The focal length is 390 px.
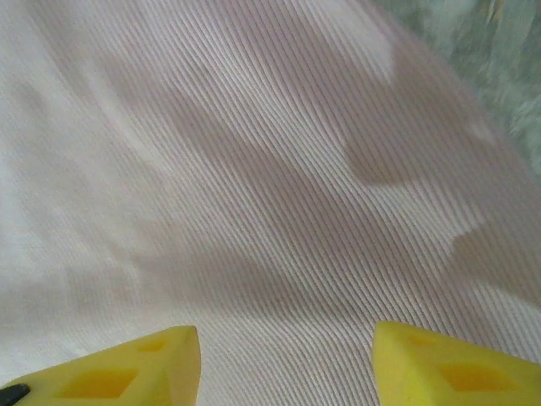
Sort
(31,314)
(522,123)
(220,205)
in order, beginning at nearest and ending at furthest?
(522,123)
(220,205)
(31,314)

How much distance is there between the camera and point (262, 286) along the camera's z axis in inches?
4.46

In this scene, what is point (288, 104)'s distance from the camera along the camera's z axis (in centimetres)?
9.9

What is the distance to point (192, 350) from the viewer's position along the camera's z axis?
0.295ft

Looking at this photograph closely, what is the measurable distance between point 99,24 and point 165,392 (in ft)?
0.313

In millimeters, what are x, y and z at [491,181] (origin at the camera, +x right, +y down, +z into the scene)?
(53, -5, 91)

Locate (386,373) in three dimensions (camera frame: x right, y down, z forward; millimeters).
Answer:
(25, 37, 83)

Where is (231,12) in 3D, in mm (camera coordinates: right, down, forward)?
(-10, -48, 98)

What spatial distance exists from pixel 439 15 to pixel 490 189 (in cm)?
4.2

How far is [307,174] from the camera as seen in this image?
10.2 centimetres

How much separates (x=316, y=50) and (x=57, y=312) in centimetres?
12.0

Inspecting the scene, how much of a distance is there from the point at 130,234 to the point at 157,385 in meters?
0.062

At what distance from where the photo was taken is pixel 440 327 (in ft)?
0.336

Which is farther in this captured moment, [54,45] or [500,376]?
[54,45]

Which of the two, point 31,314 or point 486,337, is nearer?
point 486,337

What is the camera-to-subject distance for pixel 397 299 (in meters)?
0.104

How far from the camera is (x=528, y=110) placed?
8.5 centimetres

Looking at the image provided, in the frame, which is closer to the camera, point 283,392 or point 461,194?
point 461,194

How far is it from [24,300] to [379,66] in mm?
139

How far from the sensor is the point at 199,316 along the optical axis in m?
0.121

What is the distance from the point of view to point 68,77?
114 mm

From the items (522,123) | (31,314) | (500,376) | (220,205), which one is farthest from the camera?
(31,314)

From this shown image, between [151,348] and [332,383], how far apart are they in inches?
2.33
